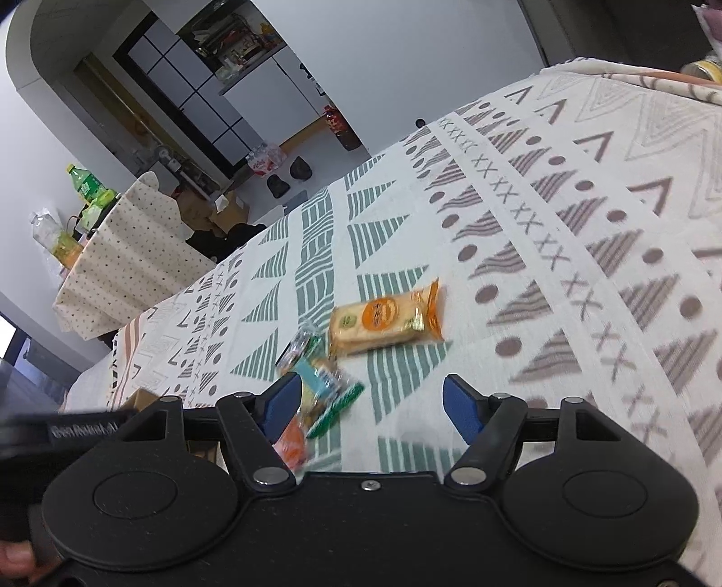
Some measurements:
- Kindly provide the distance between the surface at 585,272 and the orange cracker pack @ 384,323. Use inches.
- 6.0 in
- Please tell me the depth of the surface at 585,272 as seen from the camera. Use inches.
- 7.7 in
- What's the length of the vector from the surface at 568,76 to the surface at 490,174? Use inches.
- 8.5 in
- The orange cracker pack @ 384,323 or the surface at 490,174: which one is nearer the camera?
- the orange cracker pack @ 384,323
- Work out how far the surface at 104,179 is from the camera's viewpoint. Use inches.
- 49.6 in
